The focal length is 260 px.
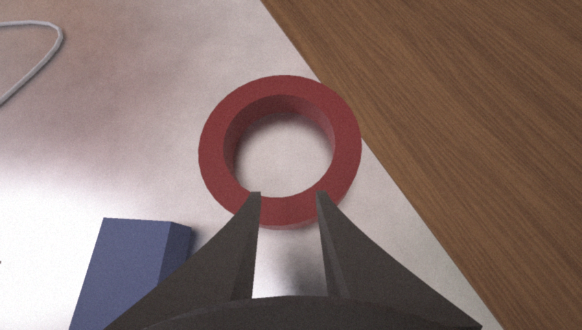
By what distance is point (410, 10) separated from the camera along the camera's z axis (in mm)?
1124

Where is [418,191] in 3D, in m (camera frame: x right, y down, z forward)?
(0.417, 0.086, 0.855)

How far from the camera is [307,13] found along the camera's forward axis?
1166 mm

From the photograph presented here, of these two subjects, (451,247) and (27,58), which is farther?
(451,247)

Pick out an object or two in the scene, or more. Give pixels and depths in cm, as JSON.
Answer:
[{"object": "block", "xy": [127, 267], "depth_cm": 15.1}]

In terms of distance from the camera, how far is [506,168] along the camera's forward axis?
2.818ft

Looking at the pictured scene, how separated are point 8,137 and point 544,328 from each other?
113.6 cm

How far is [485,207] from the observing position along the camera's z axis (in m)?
0.822

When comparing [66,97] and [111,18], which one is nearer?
[66,97]

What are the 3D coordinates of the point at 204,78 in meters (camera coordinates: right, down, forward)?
(-0.076, -0.076, 0.230)

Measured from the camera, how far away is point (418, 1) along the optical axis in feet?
3.733

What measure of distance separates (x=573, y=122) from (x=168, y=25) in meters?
1.258

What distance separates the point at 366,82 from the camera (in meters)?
1.015

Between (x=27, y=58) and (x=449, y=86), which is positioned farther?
(x=449, y=86)

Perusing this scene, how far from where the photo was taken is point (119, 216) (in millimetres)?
193

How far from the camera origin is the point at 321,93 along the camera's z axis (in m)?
0.187

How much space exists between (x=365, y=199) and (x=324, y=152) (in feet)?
0.146

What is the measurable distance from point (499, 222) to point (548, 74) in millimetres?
615
